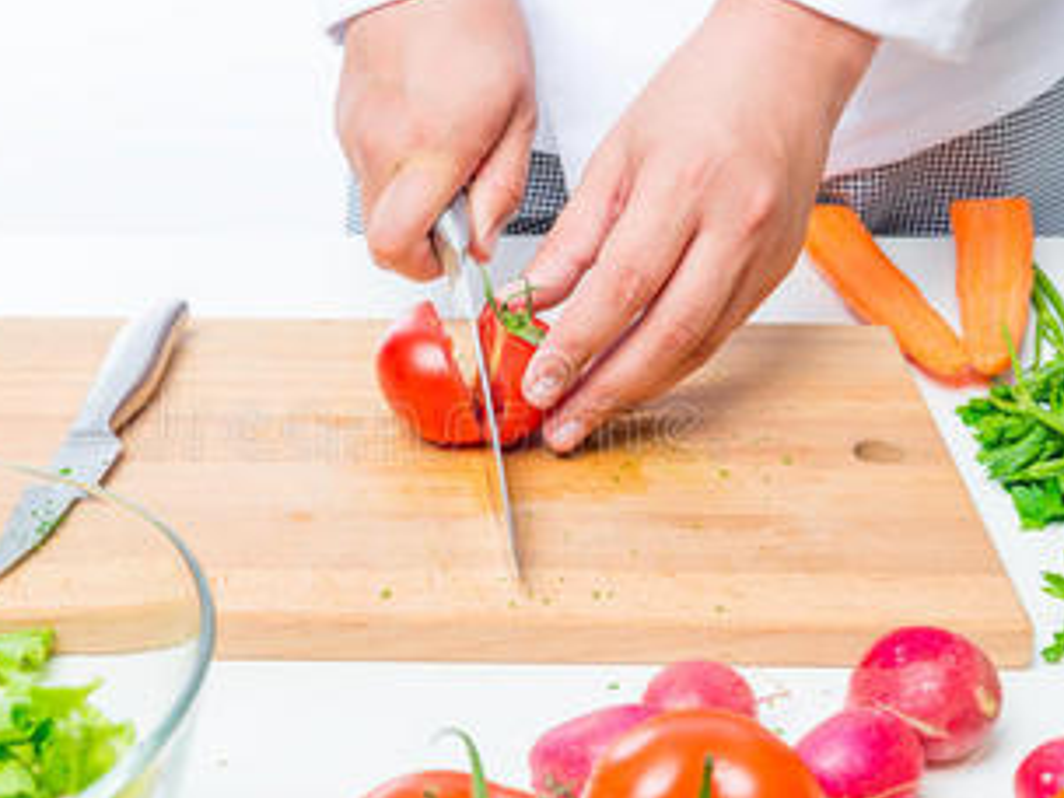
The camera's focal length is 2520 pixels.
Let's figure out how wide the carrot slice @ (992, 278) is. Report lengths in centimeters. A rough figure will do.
Roughly 3 centimetres.
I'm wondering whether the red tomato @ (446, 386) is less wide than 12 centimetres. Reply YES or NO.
YES
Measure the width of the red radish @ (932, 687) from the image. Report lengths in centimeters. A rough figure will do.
Something like 5 centimetres.
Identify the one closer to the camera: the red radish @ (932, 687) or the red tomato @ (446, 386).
I'd say the red radish.
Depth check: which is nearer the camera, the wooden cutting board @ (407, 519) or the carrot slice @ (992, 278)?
The wooden cutting board sits closer.
